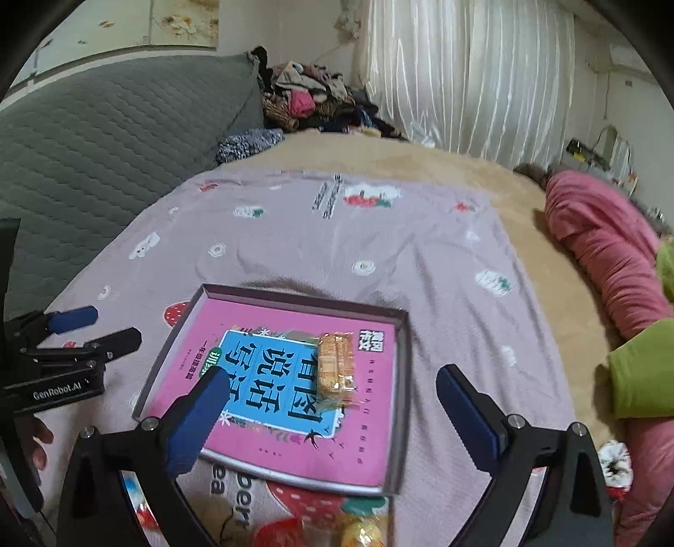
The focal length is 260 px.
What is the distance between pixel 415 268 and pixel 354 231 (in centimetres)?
14.8

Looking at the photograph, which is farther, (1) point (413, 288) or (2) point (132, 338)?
(1) point (413, 288)

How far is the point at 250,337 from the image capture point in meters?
0.332

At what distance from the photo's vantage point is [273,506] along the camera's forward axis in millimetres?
188

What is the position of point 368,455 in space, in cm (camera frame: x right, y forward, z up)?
(3.5, 22.8, -16.6)

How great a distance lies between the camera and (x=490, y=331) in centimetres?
33.1

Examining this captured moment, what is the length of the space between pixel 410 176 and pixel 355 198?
31.4 centimetres

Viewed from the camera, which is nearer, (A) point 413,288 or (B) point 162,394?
(B) point 162,394

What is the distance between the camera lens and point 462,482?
19.4 centimetres

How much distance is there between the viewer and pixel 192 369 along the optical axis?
0.292 metres

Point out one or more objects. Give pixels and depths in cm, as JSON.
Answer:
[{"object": "bed", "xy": [337, 235], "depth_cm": 48.3}]

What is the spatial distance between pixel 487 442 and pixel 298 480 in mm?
213

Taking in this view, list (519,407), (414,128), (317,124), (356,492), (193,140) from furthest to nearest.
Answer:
1. (414,128)
2. (317,124)
3. (193,140)
4. (519,407)
5. (356,492)

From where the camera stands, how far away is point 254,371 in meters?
0.296

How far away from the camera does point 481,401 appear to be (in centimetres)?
8.0

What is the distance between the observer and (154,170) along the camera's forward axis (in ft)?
2.149

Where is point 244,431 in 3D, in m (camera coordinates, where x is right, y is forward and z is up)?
(-0.099, 0.243, -0.150)

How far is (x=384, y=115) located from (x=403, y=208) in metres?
1.825
